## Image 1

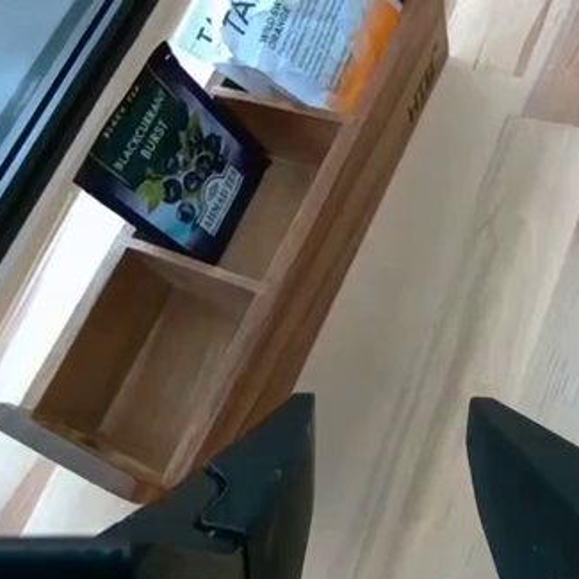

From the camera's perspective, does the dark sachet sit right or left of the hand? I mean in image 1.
Left
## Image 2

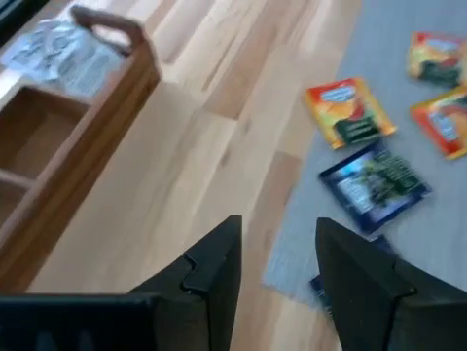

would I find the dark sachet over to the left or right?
Right
